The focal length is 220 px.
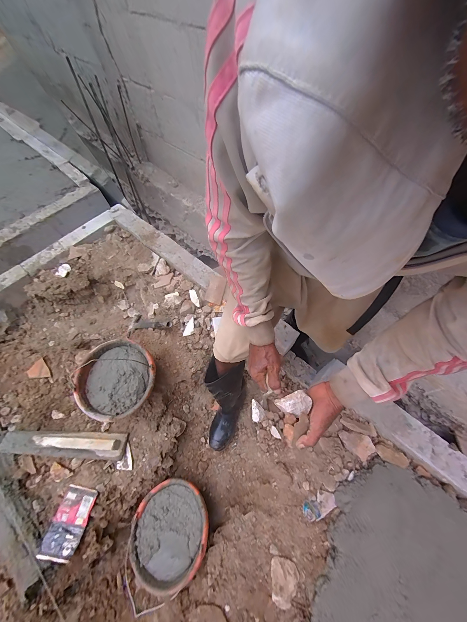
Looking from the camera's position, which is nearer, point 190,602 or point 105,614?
point 190,602

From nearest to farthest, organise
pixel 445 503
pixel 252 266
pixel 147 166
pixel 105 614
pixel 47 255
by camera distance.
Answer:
pixel 252 266 → pixel 445 503 → pixel 105 614 → pixel 47 255 → pixel 147 166

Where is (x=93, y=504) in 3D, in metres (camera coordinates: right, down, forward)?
(-0.446, 0.617, 0.711)

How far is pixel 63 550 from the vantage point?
652 mm

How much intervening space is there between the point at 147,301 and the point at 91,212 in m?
0.848

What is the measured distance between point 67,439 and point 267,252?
2.792ft

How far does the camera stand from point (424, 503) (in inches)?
25.61

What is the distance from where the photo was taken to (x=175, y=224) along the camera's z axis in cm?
140.8

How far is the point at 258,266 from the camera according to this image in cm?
41.7

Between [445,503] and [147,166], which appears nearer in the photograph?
[445,503]

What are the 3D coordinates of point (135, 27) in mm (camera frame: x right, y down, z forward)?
(-366, -1062, 823)

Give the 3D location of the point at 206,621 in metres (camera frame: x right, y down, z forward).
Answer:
(-0.072, 0.829, 0.597)

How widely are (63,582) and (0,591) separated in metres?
0.165

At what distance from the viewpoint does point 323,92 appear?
76 millimetres

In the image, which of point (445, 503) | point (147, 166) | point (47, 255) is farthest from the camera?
point (147, 166)

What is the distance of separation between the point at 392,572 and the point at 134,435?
83.2 cm

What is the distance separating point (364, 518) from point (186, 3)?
64.32 inches

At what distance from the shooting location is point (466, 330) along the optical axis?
31.1 centimetres

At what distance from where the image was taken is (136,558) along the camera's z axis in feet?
2.195

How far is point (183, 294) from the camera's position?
104.0 cm

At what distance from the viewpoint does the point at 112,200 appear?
5.210ft

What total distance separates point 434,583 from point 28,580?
3.557 feet

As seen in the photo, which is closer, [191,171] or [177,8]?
[177,8]
